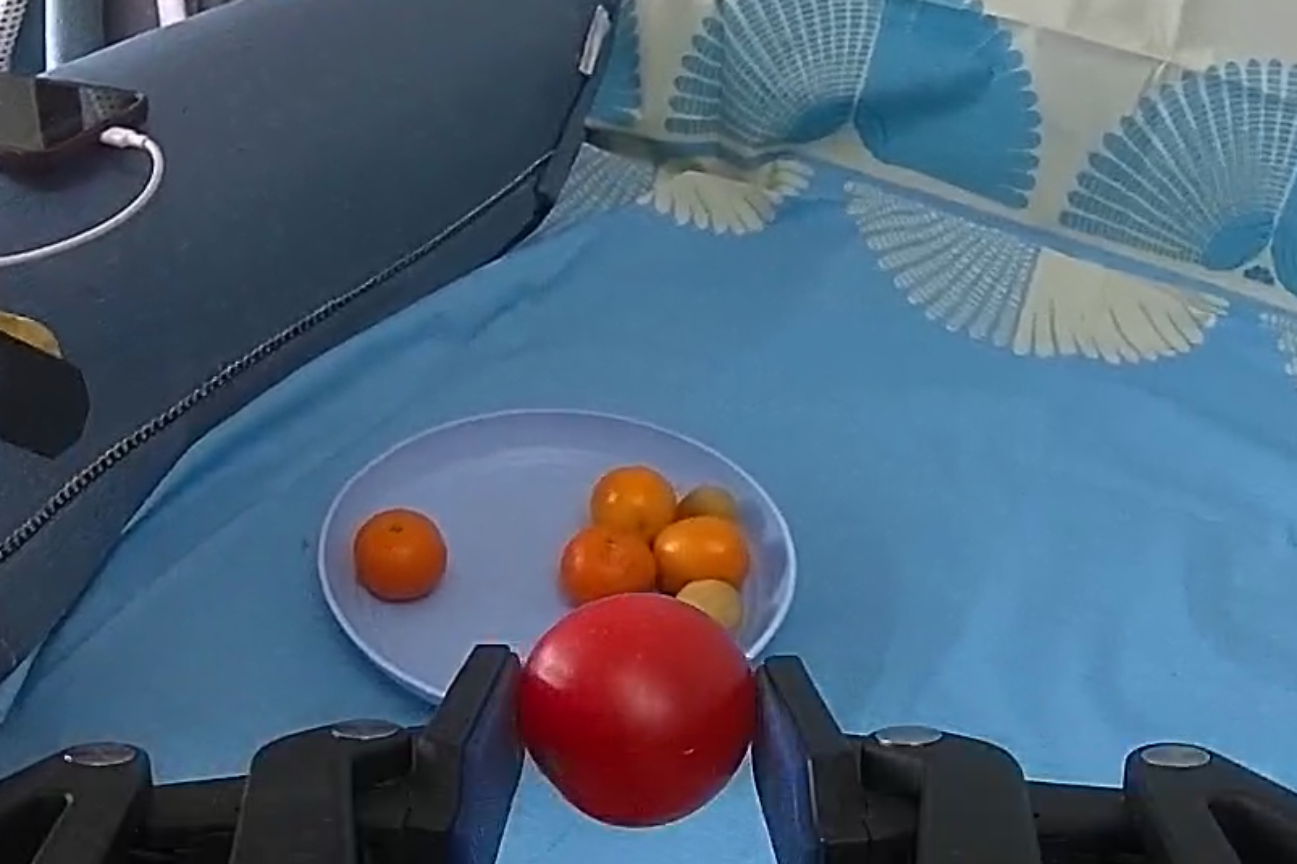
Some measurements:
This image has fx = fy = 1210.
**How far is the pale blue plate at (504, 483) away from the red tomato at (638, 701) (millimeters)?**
My estimate is 419 millimeters.

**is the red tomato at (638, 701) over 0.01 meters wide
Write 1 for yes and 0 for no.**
1

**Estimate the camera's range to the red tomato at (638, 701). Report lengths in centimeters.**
About 12.4 centimeters from the camera.

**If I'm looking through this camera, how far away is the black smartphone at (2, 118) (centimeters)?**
Roughly 48.0 centimeters.

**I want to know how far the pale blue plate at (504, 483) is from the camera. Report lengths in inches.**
Estimated at 21.2 inches.

